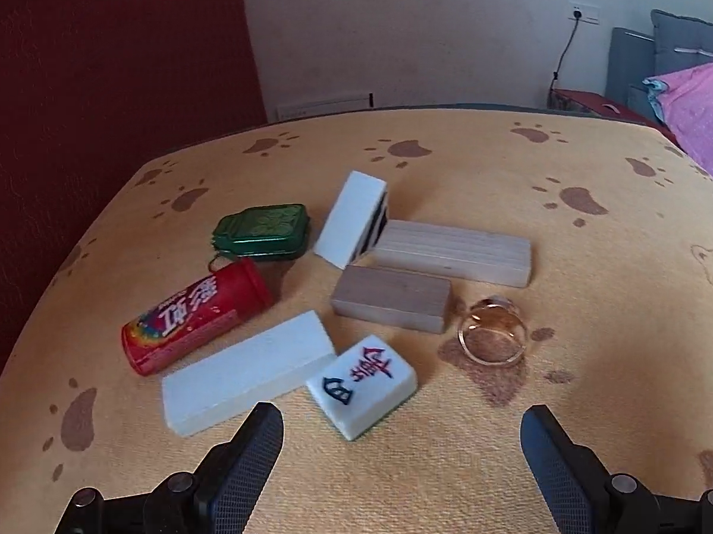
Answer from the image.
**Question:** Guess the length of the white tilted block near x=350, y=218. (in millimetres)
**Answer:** About 60 millimetres.

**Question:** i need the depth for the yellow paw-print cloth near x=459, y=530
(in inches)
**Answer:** About 4.8 inches.

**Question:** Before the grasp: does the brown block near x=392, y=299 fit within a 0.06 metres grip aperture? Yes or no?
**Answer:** Yes.

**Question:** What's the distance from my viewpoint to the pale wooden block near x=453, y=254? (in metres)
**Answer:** About 0.203 metres.

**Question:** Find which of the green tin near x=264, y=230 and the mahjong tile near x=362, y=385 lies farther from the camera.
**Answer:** The green tin.

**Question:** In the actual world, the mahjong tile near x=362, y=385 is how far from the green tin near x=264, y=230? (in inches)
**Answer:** About 5.2 inches.

